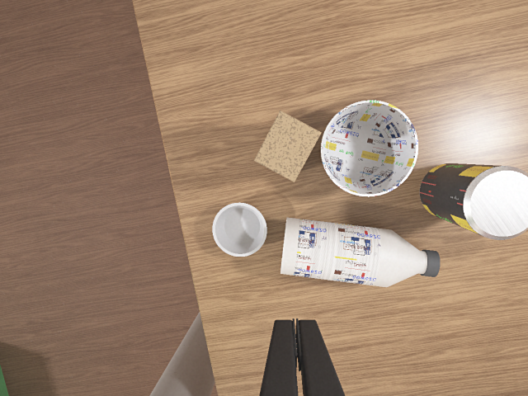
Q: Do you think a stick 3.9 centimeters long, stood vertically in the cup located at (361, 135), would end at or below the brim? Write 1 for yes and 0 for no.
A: 1
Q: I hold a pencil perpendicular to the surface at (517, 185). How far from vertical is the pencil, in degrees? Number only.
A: 0
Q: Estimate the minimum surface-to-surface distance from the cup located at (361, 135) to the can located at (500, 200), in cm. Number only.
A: 3.7
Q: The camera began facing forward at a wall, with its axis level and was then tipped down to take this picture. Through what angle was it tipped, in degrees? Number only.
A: 82
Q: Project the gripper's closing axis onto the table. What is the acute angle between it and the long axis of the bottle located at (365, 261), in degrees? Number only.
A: 7
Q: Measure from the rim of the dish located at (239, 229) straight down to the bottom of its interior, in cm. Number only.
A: 2.4
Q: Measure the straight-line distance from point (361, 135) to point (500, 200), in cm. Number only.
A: 16.6
